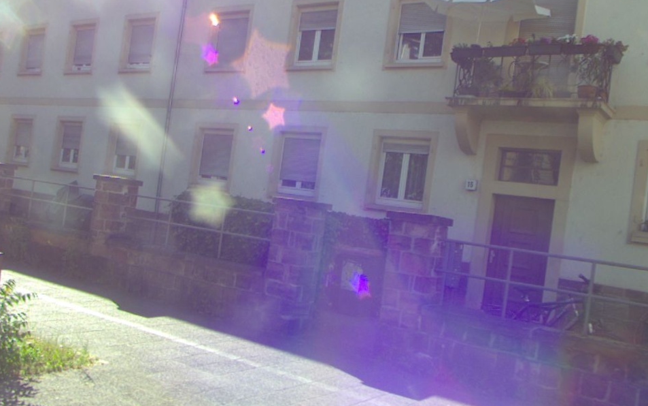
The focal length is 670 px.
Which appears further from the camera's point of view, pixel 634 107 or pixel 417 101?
pixel 417 101

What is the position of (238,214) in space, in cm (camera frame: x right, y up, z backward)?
(-124, -17, -957)

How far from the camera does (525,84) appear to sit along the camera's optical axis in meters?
12.3

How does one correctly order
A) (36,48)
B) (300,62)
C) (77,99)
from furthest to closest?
1. (36,48)
2. (77,99)
3. (300,62)

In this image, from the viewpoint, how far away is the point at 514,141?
13066 millimetres

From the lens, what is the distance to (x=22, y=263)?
11.0 metres

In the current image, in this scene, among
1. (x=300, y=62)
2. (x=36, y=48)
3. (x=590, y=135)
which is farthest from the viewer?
(x=36, y=48)

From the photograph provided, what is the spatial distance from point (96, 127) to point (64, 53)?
125 inches

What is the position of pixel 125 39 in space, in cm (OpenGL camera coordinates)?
(-596, 471, -1984)

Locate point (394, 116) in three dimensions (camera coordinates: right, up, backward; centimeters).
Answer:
(149, 180, -1460)

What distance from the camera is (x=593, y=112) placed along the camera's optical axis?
38.0ft

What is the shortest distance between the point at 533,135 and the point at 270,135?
6.33 metres

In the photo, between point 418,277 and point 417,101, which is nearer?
point 418,277

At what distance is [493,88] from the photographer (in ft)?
41.2

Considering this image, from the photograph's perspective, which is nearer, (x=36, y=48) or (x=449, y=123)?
(x=449, y=123)

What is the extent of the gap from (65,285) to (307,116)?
7.84 m

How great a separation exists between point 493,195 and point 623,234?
7.87 ft

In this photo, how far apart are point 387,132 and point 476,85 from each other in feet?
8.08

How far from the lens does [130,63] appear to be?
65.4 feet

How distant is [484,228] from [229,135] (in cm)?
729

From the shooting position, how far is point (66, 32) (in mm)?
21540

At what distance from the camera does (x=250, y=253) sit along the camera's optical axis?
9373mm

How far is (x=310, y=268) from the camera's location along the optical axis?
8.30 metres
